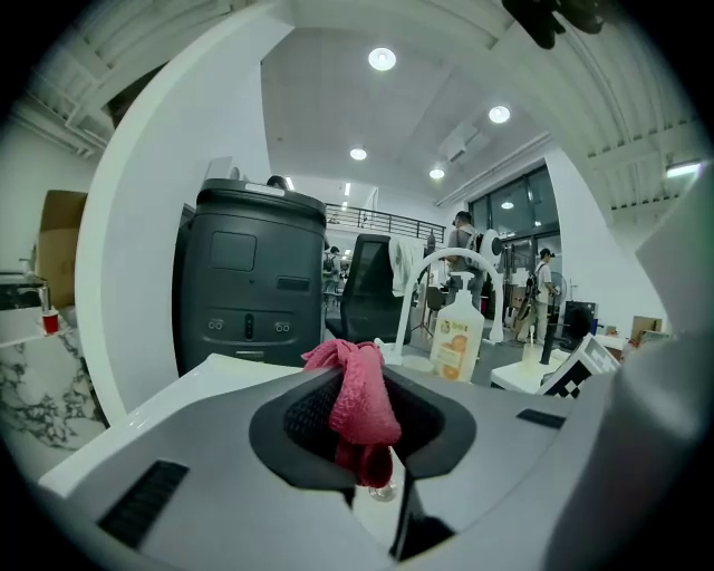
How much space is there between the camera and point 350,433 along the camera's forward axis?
76 millimetres

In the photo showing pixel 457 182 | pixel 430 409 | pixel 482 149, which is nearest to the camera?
pixel 430 409

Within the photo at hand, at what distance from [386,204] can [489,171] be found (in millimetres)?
3849

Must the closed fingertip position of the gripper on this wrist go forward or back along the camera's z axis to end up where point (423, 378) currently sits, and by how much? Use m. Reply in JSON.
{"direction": "back", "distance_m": 0.027}

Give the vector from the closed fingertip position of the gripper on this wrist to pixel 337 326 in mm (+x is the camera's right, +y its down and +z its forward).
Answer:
(-138, 205, 919)

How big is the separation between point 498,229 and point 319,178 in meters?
6.755

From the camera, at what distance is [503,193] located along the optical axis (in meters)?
4.510

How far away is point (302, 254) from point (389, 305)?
2.002 feet

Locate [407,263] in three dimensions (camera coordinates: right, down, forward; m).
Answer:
(0.235, -0.101, 0.785)

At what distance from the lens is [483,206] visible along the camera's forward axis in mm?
5466

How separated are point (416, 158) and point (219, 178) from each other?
21.521 feet

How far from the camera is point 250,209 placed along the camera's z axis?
48.8 cm

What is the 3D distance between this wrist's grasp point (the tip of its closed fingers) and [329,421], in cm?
4.5

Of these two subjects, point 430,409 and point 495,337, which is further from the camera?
point 495,337

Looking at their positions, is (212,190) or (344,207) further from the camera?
(344,207)

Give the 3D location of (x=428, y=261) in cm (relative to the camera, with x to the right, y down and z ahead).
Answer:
(14.1, -4.7, 32.2)

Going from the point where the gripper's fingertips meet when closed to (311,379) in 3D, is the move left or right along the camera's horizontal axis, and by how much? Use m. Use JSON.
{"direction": "left", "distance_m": 0.033}

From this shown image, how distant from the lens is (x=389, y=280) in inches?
36.53

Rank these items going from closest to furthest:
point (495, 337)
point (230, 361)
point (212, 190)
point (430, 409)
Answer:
point (430, 409) → point (495, 337) → point (230, 361) → point (212, 190)

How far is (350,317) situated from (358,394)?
0.836 metres

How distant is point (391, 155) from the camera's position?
490.6 centimetres

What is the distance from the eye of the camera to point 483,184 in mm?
4739

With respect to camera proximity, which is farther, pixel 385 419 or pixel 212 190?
pixel 212 190

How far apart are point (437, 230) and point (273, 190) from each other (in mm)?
7554

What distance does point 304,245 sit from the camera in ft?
1.997

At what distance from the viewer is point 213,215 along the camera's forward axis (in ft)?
1.442

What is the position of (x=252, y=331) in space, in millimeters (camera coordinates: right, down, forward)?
(-366, 163, 519)
